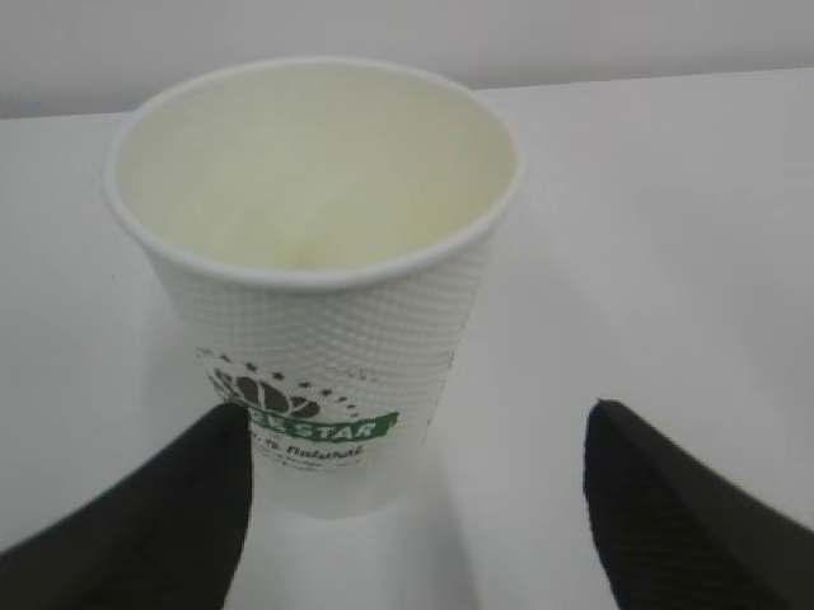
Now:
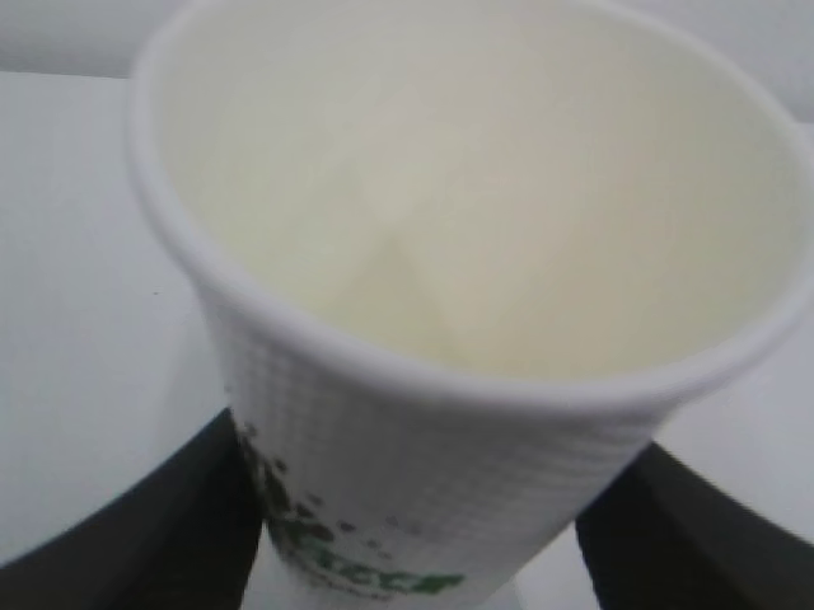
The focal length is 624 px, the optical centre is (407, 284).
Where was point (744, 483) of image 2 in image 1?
[607, 369]
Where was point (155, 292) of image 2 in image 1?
[156, 299]
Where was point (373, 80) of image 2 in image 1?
[300, 129]
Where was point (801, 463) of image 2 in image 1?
[649, 350]
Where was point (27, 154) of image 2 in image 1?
[24, 205]
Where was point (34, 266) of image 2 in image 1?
[55, 293]
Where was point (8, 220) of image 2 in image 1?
[23, 260]
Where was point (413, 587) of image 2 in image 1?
[372, 432]
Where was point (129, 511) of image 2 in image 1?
on the gripper
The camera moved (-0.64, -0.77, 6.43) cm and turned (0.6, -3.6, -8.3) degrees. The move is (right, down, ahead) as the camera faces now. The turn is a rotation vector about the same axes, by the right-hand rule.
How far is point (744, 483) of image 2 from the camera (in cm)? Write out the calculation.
In image 1: (607, 369)
Lens distortion: small
Without the rotation = (607, 369) rotated by (-0.6, 3.6, 8.3) degrees = (636, 409)
Shift in x = 636 − 744 = -108 px
Pixels from centre = 636 − 407 = 229 px
Depth = (focal length × move right − pixels from centre × move ahead) ÷ shift = (624 × (-0.64) − 229 × 6.43) ÷ (-108) = (-399.36 − 1472.47) ÷ (-108) = -1871.83 ÷ (-108) = 17.3 cm
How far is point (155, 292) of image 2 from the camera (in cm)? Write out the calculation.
In image 1: (156, 299)
Lens distortion: small
Without the rotation = (156, 299) rotated by (-0.6, 3.6, 8.3) degrees = (200, 272)
Shift in x = 200 − 155 = 45 px
Pixels from centre = 200 − 407 = -207 px
Depth = (focal length × move right − pixels from centre × move ahead) ÷ shift = (624 × (-0.64) − (-207) × 6.43) ÷ 45 = (-399.36 − (-1331.01)) ÷ 45 = 931.65 ÷ 45 = 20.7 cm
